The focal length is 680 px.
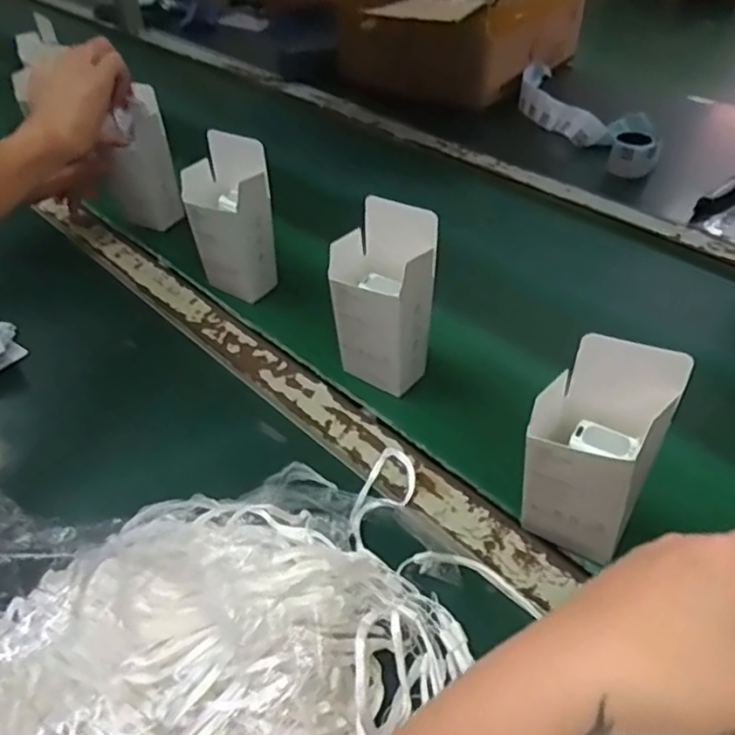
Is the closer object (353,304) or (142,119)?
(353,304)

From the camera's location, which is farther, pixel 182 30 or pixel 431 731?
pixel 182 30

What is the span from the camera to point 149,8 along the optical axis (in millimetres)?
1366

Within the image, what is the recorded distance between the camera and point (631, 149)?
32.22 inches

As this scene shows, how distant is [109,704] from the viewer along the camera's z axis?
33.4 centimetres

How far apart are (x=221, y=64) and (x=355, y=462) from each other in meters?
0.97

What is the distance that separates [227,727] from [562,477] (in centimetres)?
23.2

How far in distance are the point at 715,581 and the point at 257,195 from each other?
1.642 feet

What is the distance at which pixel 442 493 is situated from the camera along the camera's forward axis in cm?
48.2

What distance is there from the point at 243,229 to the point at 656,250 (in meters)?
0.41

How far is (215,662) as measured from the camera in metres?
0.32

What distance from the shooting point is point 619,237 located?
0.69 m

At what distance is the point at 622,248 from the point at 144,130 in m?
0.51

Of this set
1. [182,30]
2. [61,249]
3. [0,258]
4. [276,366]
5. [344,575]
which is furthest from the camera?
[182,30]

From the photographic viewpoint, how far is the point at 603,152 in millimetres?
891

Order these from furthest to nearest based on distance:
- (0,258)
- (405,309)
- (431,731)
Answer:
(0,258) > (405,309) > (431,731)

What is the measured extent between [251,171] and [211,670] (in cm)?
43.6

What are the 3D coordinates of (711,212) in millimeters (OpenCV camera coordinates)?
(394, -177, 773)

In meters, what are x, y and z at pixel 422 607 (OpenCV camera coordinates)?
(0.033, 0.143, 0.402)

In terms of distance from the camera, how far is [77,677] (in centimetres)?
36.5

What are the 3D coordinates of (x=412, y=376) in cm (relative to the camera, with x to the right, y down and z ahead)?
(3.8, 0.8, 56.8)

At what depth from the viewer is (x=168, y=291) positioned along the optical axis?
0.68 meters

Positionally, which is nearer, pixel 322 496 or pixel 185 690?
pixel 185 690
